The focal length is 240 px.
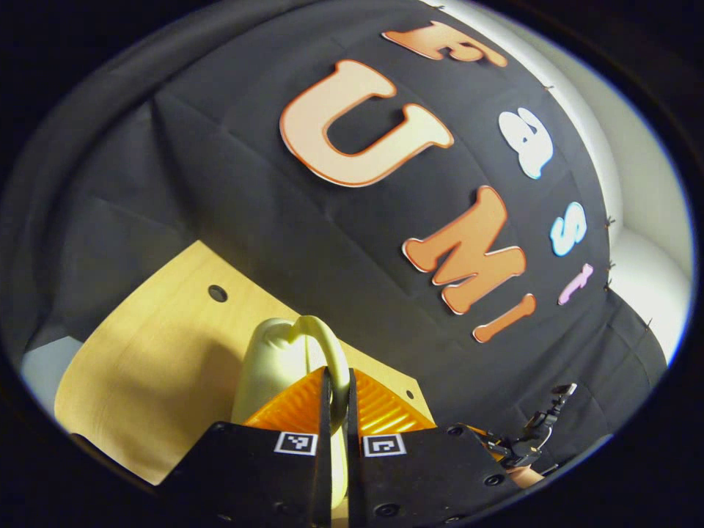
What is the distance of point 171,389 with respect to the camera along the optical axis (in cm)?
24.8

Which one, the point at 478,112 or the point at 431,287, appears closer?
the point at 478,112

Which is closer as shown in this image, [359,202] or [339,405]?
[339,405]

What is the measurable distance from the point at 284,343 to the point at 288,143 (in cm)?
44.1

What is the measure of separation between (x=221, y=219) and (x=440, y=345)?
87.1 cm

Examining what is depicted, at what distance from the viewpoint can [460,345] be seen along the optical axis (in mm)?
793

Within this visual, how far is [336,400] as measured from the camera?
0.361 feet

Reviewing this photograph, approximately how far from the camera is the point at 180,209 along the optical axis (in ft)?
1.594

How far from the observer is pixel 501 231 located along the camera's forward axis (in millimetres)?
551

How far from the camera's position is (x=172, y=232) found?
51.5 cm

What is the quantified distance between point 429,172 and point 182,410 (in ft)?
2.392

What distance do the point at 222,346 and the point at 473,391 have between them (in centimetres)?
130.6

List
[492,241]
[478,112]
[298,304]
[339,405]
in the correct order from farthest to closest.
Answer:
[298,304], [492,241], [478,112], [339,405]

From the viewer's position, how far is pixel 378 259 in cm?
59.3

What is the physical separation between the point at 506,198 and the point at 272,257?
26.08 inches

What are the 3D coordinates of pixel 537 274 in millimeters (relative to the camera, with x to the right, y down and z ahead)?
(668, 40, 636)

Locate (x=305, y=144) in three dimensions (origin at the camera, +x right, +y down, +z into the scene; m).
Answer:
(-0.096, -0.290, 0.426)

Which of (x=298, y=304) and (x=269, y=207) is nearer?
(x=269, y=207)

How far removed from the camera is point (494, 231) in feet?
1.804

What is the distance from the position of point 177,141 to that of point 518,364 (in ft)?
5.801

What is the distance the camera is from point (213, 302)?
1.665 ft

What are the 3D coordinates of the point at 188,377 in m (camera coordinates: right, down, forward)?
(-0.298, 0.238, 0.300)

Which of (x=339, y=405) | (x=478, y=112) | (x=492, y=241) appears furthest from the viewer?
(x=492, y=241)
